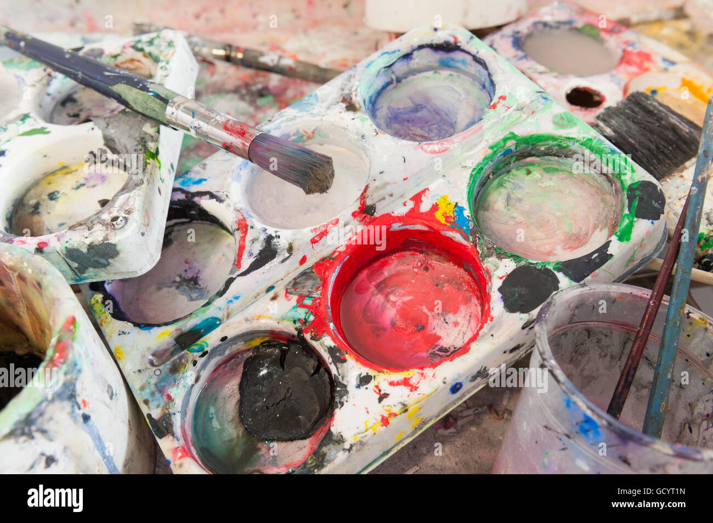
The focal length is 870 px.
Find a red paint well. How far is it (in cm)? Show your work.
Location: (402, 294)
Opposite edges: (302, 322), (485, 272)
Apparent size = √((485 − 302)² + (322 − 272)²) = 190 px
Physical size ≈ 7.6 cm
Depth = focal length × physical size ÷ apparent size = 870 × 7.6 ÷ 190 = 34.8 cm
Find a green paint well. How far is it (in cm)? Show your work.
Location: (550, 149)
Opposite edges: (479, 161), (636, 180)
Apparent size = √((636 − 479)² + (180 − 161)²) = 158 px
Physical size ≈ 6.6 cm
Depth = focal length × physical size ÷ apparent size = 870 × 6.6 ÷ 158 = 36.3 cm
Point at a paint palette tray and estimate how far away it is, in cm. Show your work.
Location: (373, 265)
Opposite edges: (142, 406), (591, 128)
Apparent size = √((591 − 142)² + (406 − 128)²) = 528 px
Physical size ≈ 21.5 cm
Depth = focal length × physical size ÷ apparent size = 870 × 21.5 ÷ 528 = 35.4 cm
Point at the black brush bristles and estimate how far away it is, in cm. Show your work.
Location: (649, 133)
Opposite edges: (603, 111), (695, 154)
Apparent size = √((695 − 603)² + (154 − 111)²) = 102 px
Physical size ≈ 4.6 cm
Depth = focal length × physical size ÷ apparent size = 870 × 4.6 ÷ 102 = 39.2 cm
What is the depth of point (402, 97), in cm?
41.4
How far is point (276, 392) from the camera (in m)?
0.34
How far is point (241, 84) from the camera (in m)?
0.50
